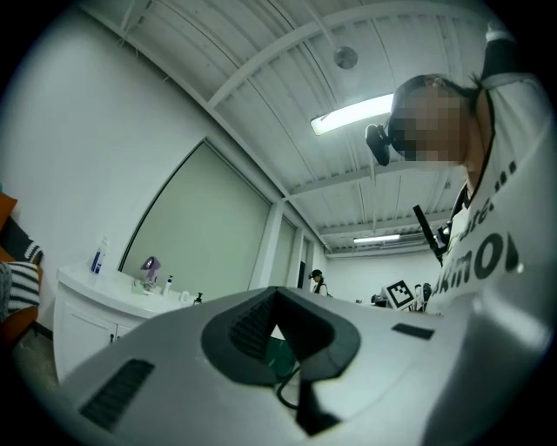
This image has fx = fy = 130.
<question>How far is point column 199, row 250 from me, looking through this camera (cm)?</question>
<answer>133.9 cm.</answer>
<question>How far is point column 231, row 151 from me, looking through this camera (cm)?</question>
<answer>167.7 cm.</answer>
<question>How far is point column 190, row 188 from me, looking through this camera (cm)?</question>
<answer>133.5 cm.</answer>
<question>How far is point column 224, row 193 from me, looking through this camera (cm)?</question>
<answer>171.9 cm.</answer>
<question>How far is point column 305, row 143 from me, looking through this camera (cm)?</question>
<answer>170.2 cm.</answer>
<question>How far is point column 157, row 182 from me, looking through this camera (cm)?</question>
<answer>91.4 cm.</answer>
